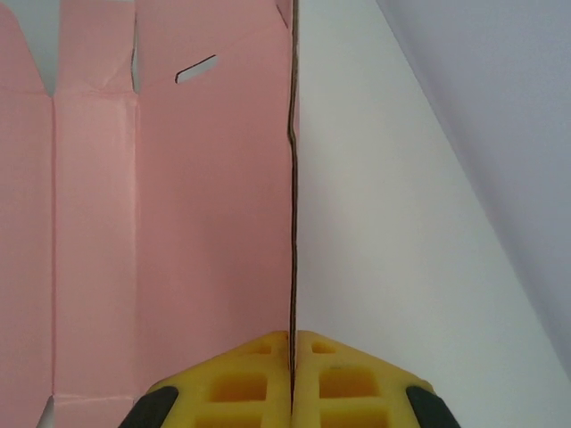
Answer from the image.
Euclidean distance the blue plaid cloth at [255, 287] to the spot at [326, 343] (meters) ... Not visible.
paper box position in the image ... [178, 223]
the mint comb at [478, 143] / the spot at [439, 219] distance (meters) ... No mint comb in this image.
